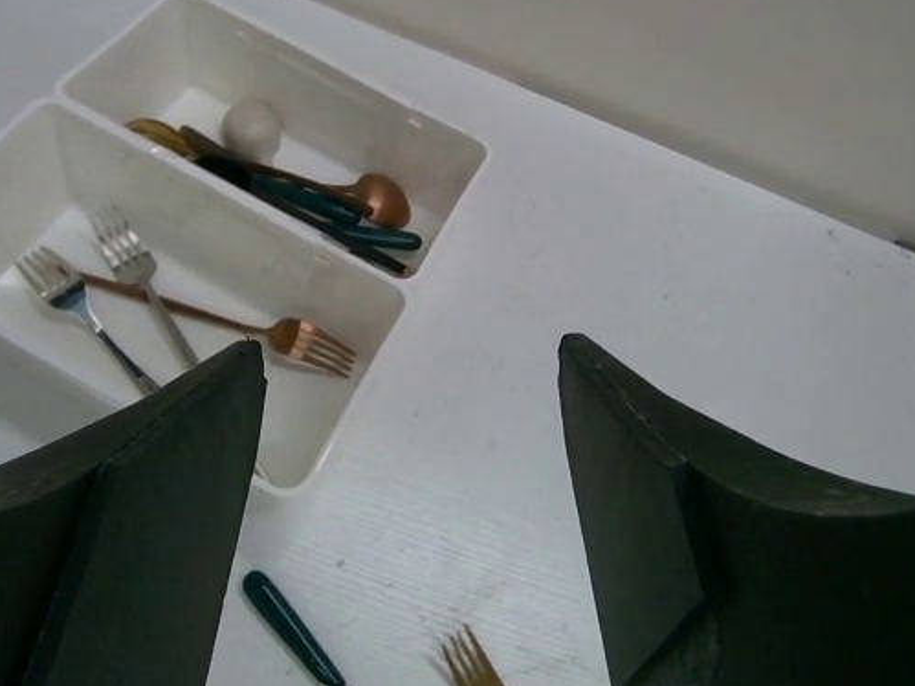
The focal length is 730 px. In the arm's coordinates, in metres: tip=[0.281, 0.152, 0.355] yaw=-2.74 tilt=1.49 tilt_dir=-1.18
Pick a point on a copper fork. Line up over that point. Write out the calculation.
Copper fork: at (463, 648)
Going straight down, the gripper lands at: (303, 617)
Gap right in the image ≈ 0.094 m
Gap up in the image ≈ -0.014 m
Image right, in the arm's axes = (cos(yaw), sin(yaw)) = (cos(-2.74), sin(-2.74)) = (-0.920, -0.391)
Image up, in the arm's axes = (-sin(yaw), cos(yaw)) = (0.391, -0.920)
Move = gap right * image right + gap up * image up = 0.094 * (-0.920, -0.391) + (-0.014) * (0.391, -0.920) = (-0.092, -0.024) m
New position = tip + move = (0.281, 0.152) + (-0.092, -0.024) = (0.189, 0.128) m
Distance to move = sqrt((-0.092)^2 + (-0.024)^2) = 0.095 m
Lined up before moving (within 0.02 m)? 0.095 >= 0.02, so no
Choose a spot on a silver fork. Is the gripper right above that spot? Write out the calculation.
Silver fork: at (48, 272)
Going straight down, the gripper lands at: (303, 617)
Gap right in the image ≈ -0.188 m
Gap up in the image ≈ 0.196 m
Image right, in the arm's axes = (cos(yaw), sin(yaw)) = (cos(-2.74), sin(-2.74)) = (-0.920, -0.391)
Image up, in the arm's axes = (-sin(yaw), cos(yaw)) = (0.391, -0.920)
Move = gap right * image right + gap up * image up = -0.188 * (-0.920, -0.391) + 0.196 * (0.391, -0.920) = (0.250, -0.107) m
New position = tip + move = (0.281, 0.152) + (0.250, -0.107) = (0.531, 0.045) m
Distance to move = sqrt(0.250^2 + (-0.107)^2) = 0.272 m
Lined up (within 0.02 m)? 0.272 >= 0.02, so no
